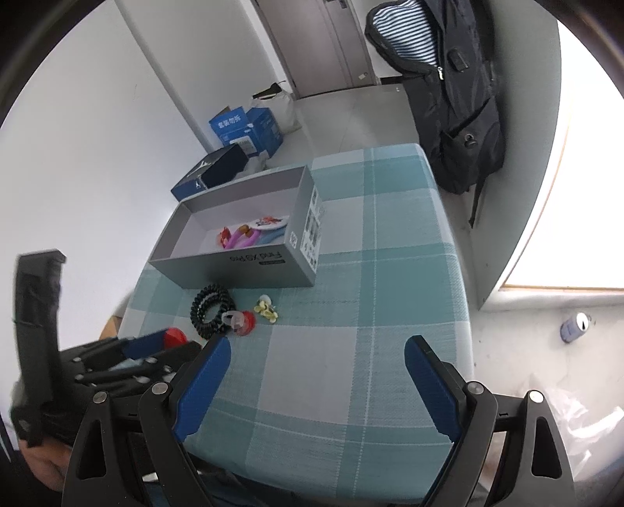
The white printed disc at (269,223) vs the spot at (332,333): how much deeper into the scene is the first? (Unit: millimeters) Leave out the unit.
64
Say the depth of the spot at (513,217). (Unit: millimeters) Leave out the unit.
312
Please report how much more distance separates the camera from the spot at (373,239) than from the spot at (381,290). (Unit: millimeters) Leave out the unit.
29
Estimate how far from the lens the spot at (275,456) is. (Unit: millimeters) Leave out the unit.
137
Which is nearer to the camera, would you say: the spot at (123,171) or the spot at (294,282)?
spot at (294,282)
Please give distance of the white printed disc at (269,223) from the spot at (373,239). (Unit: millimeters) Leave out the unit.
108
